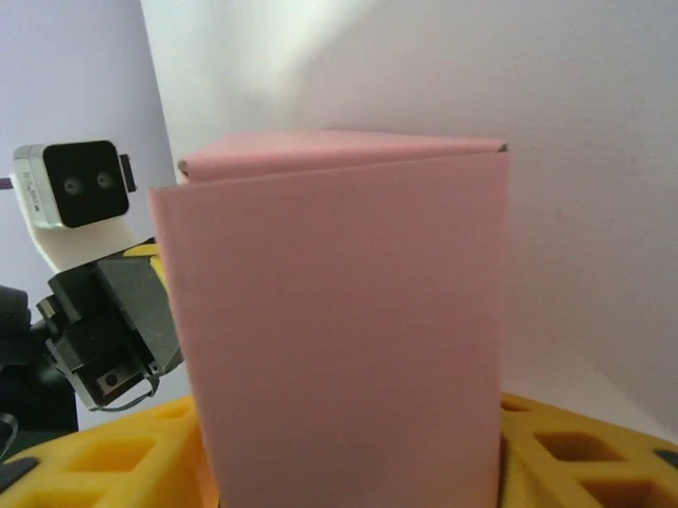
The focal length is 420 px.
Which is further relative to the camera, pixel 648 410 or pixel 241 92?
pixel 241 92

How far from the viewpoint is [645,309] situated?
8.0cm

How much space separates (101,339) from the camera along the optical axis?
18.5 cm

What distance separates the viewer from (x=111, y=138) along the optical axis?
0.527m

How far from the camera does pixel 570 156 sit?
85 millimetres

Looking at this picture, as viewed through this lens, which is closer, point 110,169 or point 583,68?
point 583,68

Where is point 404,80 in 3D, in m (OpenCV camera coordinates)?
(0.019, -0.051, 0.123)

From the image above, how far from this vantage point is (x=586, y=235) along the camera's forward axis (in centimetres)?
8.6

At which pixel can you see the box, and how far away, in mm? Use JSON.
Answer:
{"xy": [339, 318], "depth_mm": 58}

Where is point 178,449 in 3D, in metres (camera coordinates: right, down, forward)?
(-0.027, 0.033, 0.069)

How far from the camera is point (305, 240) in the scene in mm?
55

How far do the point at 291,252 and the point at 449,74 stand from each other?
0.078 metres

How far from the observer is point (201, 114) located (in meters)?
0.339

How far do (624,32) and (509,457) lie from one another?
7.6 centimetres

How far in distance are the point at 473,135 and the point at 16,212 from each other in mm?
566

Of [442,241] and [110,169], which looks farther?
[110,169]

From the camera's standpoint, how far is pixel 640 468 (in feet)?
0.197

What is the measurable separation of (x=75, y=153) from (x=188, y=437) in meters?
0.175
